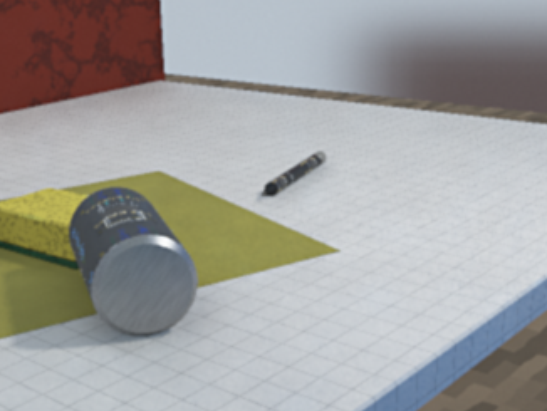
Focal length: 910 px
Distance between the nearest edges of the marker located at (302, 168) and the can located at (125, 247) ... 18.0 centimeters
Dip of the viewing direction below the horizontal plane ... 17 degrees
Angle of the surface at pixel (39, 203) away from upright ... 90 degrees
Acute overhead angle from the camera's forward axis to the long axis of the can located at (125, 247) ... 19 degrees
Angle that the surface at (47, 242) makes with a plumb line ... 1 degree
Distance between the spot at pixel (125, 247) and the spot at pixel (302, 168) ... 38.4 centimeters
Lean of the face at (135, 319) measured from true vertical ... 0 degrees
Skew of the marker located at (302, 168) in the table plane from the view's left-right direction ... 66 degrees
